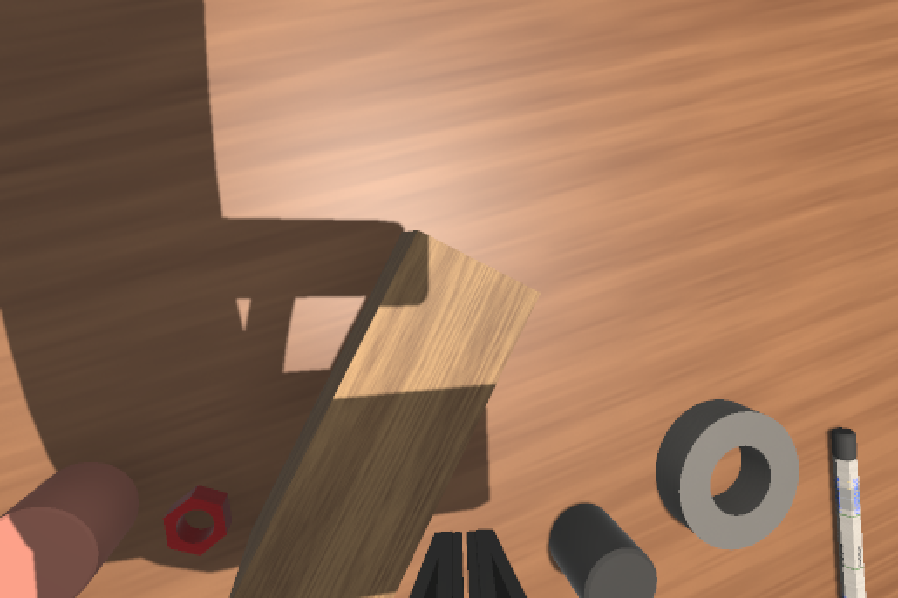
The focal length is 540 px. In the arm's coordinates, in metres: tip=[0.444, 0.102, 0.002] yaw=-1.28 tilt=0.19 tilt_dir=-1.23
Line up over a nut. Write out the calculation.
Nut: pixel (190, 534)
Going straight down, the gripper lands at: (424, 444)
Error right in the image: about -0.082 m
Error up in the image: about -0.041 m
Image right, in the arm's axes = (cos(yaw), sin(yaw)) = (cos(-1.28), sin(-1.28)) = (0.287, -0.958)
Image up, in the arm's axes = (-sin(yaw), cos(yaw)) = (0.958, 0.287)
Move = error right * image right + error up * image up = -0.082 * (0.287, -0.958) + (-0.041) * (0.958, 0.287) = (-0.063, 0.067) m
Target = tip + move = (0.444, 0.102) + (-0.063, 0.067) = (0.381, 0.169) m
Distance to move = sqrt((-0.063)^2 + 0.067^2) = 0.092 m
Lined up already (within 0.02 m)? 0.092 >= 0.02, so no
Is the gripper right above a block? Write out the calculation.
Block: pixel (379, 447)
Going straight down, the gripper lands at: (424, 444)
Error right in the image: about -0.015 m
Error up in the image: about 0.000 m
Image right, in the arm's axes = (cos(yaw), sin(yaw)) = (cos(-1.28), sin(-1.28)) = (0.287, -0.958)
Image up, in the arm's axes = (-sin(yaw), cos(yaw)) = (0.958, 0.287)
Move = error right * image right + error up * image up = -0.015 * (0.287, -0.958) + 0.000 * (0.958, 0.287) = (-0.004, 0.014) m
Target = tip + move = (0.444, 0.102) + (-0.004, 0.014) = (0.440, 0.116) m
Distance to move = sqrt((-0.004)^2 + 0.014^2) = 0.015 m
Lined up (within 0.02 m)? 0.015 < 0.02, so yes
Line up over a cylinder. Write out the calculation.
Cylinder: pixel (602, 565)
Going straight down, the gripper lands at: (424, 444)
Error right in the image: about 0.066 m
Error up in the image: about -0.061 m
Image right, in the arm's axes = (cos(yaw), sin(yaw)) = (cos(-1.28), sin(-1.28)) = (0.287, -0.958)
Image up, in the arm's axes = (-sin(yaw), cos(yaw)) = (0.958, 0.287)
Move = error right * image right + error up * image up = 0.066 * (0.287, -0.958) + (-0.061) * (0.958, 0.287) = (-0.039, -0.081) m
Target = tip + move = (0.444, 0.102) + (-0.039, -0.081) = (0.405, 0.021) m
Distance to move = sqrt((-0.039)^2 + (-0.081)^2) = 0.090 m
Lined up already (within 0.02 m)? 0.090 >= 0.02, so no
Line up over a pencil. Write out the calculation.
Pencil: pixel (850, 546)
Going straight down, the gripper lands at: (424, 444)
Error right in the image: about 0.219 m
Error up in the image: about -0.099 m
Image right, in the arm's axes = (cos(yaw), sin(yaw)) = (cos(-1.28), sin(-1.28)) = (0.287, -0.958)
Image up, in the arm's axes = (-sin(yaw), cos(yaw)) = (0.958, 0.287)
Move = error right * image right + error up * image up = 0.219 * (0.287, -0.958) + (-0.099) * (0.958, 0.287) = (-0.032, -0.238) m
Target = tip + move = (0.444, 0.102) + (-0.032, -0.238) = (0.412, -0.136) m
Distance to move = sqrt((-0.032)^2 + (-0.238)^2) = 0.240 m
Lined up already (within 0.02 m)? 0.240 >= 0.02, so no
